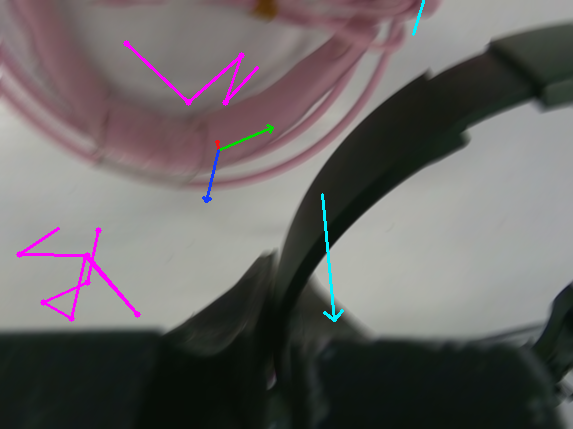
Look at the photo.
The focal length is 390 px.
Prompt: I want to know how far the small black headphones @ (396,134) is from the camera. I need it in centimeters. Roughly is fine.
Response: 7 cm.

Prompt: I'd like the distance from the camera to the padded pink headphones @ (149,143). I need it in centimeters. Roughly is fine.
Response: 19 cm.

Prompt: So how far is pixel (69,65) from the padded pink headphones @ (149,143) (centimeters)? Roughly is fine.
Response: 5 cm.

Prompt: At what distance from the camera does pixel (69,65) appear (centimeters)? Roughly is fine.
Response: 16 cm.

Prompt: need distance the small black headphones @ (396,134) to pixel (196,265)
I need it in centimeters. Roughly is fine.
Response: 24 cm.

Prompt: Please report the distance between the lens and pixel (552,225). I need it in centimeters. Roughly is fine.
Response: 46 cm.

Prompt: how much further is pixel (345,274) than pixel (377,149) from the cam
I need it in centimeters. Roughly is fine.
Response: 29 cm.

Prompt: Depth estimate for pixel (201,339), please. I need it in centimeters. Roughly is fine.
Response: 7 cm.

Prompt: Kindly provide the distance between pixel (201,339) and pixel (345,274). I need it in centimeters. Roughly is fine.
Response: 30 cm.

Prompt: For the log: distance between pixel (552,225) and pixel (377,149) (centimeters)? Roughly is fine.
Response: 49 cm.

